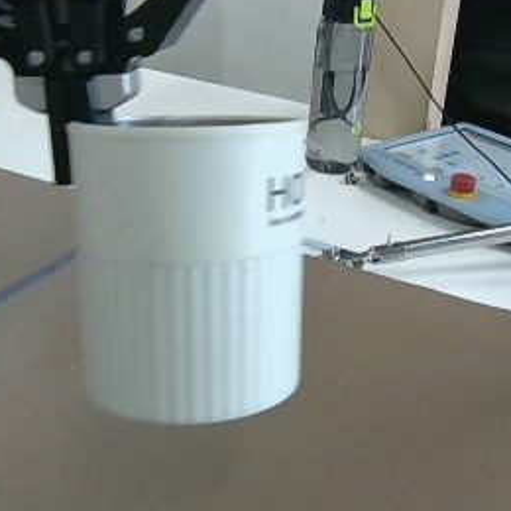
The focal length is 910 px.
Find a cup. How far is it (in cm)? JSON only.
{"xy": [187, 203], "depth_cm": 22.5}
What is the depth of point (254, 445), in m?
0.472
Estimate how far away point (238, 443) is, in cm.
47.3
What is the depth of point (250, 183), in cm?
22.9
